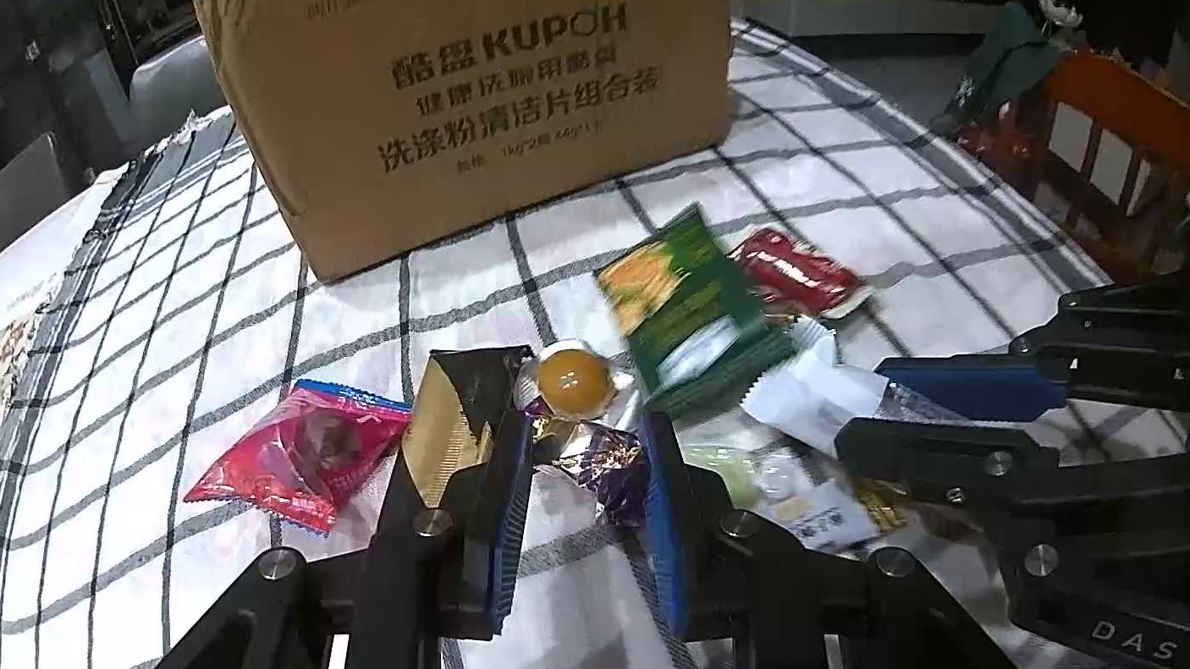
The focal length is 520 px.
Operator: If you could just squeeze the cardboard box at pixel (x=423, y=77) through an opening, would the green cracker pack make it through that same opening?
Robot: yes
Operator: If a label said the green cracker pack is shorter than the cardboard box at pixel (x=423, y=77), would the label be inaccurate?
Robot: no
